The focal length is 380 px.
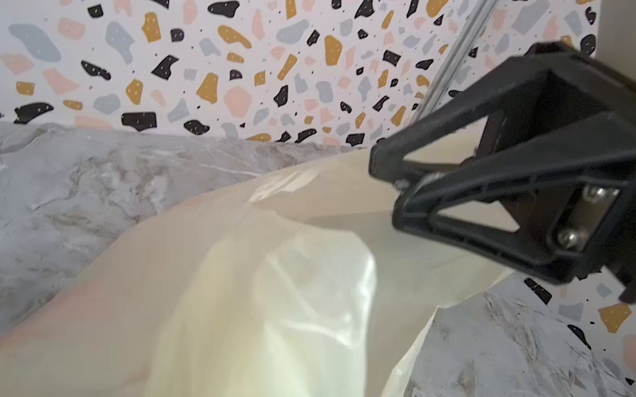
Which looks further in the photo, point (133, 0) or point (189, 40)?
point (189, 40)

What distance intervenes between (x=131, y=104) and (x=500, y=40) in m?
0.76

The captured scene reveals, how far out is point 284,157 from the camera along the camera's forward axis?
29.11 inches

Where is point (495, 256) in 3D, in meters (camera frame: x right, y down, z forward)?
(0.070, 0.022, 0.157)

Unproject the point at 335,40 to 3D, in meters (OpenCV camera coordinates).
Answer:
(0.031, -0.281, 0.733)

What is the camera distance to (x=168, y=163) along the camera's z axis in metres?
0.58

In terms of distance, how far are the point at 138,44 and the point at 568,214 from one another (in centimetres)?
58.7

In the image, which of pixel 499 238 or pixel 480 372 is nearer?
pixel 499 238

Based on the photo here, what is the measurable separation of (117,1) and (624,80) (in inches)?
22.35

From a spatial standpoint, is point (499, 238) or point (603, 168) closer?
point (603, 168)

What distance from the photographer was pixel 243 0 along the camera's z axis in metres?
0.60

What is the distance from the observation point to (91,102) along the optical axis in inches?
22.44

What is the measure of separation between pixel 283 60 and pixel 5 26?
0.41m

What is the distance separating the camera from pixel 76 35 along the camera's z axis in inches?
19.93

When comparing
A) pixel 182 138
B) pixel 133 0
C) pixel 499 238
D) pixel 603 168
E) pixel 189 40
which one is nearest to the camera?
pixel 603 168

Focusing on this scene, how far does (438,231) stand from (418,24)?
76.5 cm

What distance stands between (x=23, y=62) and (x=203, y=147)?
0.27 m

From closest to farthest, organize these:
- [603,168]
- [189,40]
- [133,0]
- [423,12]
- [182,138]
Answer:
[603,168]
[133,0]
[189,40]
[182,138]
[423,12]

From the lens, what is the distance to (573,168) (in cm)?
13.2

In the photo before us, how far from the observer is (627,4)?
0.14m

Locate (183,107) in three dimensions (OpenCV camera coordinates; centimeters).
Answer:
(-23.6, -14.8, 65.5)

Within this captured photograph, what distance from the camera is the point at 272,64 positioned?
27.33 inches

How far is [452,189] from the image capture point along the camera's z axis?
138 millimetres
